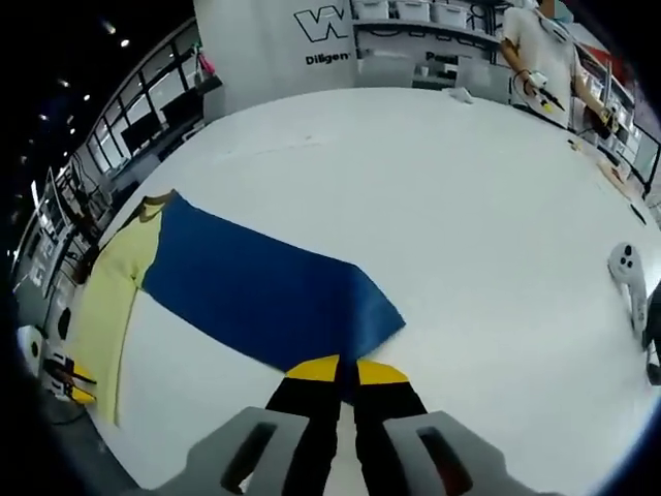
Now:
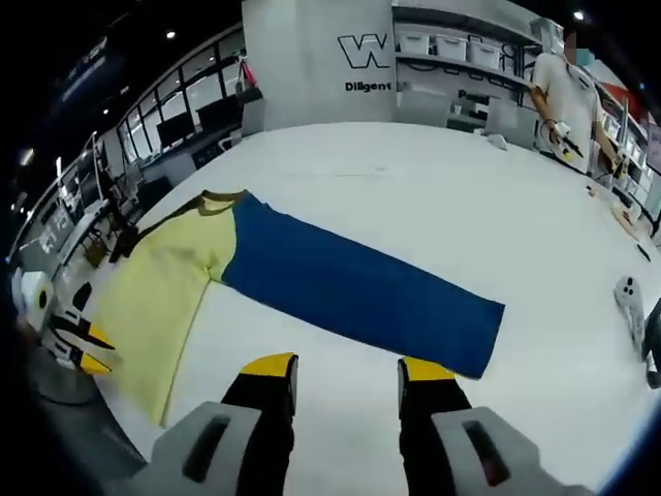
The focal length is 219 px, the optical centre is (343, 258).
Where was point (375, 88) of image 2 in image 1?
[337, 58]
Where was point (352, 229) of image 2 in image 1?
[253, 215]
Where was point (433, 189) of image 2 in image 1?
[362, 151]
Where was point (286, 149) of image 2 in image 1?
[226, 135]
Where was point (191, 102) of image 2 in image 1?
[155, 102]
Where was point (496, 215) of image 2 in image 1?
[442, 171]
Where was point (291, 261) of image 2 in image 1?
[191, 262]
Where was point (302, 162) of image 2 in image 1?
[234, 147]
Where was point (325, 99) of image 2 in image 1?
[287, 76]
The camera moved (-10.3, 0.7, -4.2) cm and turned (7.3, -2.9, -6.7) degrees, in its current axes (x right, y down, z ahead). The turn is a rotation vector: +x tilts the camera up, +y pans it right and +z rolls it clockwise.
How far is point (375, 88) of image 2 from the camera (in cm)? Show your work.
Same point in image 1: (337, 58)
Lens distortion: too large to triangulate
Depth: about 188.9 cm
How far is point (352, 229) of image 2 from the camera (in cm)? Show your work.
Same point in image 1: (253, 215)
Lens distortion: too large to triangulate
Depth: about 29.4 cm
